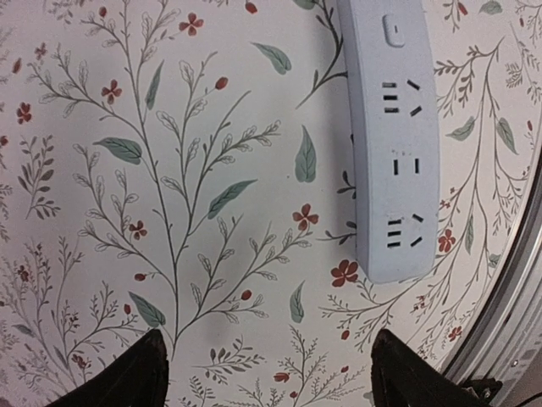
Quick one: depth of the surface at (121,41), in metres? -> 0.144 metres
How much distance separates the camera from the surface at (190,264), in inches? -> 6.8 inches
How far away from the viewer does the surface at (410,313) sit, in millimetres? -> 185 millimetres
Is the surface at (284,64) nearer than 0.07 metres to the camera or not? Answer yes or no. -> no
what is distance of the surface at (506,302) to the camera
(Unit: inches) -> 7.5 inches
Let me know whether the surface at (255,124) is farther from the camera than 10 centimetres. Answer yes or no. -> yes
